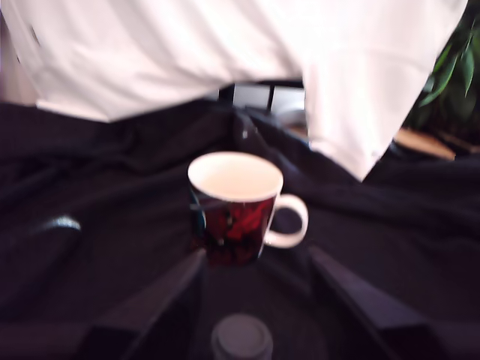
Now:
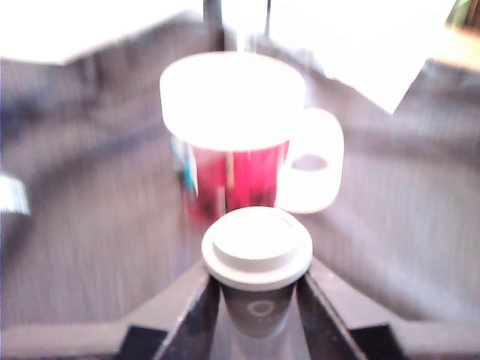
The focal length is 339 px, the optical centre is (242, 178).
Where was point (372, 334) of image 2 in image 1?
on the gripper
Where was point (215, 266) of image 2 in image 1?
moved
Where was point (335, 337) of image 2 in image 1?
on the gripper
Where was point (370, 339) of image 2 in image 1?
on the gripper
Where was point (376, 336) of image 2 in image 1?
on the gripper
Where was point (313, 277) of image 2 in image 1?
on the gripper
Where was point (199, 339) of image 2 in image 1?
on the gripper
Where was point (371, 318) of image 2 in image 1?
on the gripper
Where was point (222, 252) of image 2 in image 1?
moved
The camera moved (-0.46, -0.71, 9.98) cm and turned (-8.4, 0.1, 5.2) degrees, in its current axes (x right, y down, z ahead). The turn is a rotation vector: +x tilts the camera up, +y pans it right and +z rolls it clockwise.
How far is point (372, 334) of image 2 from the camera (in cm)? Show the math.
Same point in image 1: it moves with the camera, so can't triangulate
Estimated depth ≈ 6.7 cm
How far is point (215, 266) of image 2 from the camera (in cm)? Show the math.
Same point in image 1: it moved, so can't triangulate
Estimated depth ≈ 9.5 cm
